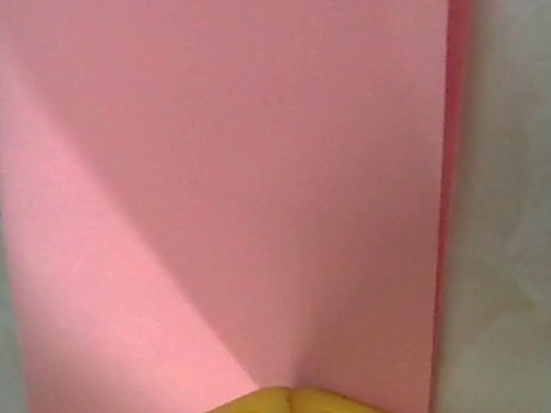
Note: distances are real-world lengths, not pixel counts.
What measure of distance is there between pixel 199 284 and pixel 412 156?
44mm

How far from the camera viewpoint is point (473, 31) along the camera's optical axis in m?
0.067

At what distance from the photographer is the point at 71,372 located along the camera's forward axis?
0.140 m

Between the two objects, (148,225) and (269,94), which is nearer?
(269,94)

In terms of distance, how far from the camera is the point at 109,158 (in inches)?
4.46

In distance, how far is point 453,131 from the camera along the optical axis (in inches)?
2.78

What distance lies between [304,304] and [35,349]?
0.089 m

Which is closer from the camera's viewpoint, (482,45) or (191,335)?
(482,45)

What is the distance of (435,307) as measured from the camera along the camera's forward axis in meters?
0.076

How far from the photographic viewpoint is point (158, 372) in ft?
0.382

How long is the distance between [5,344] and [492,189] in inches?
5.44

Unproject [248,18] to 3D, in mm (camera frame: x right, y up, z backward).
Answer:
(-4, 25, -84)

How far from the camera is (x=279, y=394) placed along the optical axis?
88mm

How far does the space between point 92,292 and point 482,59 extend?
0.290 feet

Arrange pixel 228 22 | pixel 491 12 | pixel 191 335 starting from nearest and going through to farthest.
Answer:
pixel 491 12, pixel 228 22, pixel 191 335

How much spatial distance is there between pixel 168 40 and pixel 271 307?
42 millimetres

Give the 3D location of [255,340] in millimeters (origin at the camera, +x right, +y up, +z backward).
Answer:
(-3, -20, -97)

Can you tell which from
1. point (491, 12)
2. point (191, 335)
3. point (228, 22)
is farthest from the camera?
point (191, 335)

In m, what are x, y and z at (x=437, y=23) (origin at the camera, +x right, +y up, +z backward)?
(0.017, 0.019, -0.067)

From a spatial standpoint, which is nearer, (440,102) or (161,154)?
(440,102)

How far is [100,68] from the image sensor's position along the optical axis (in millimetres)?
110

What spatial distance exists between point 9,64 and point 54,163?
2.5cm

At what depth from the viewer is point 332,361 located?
0.287 feet
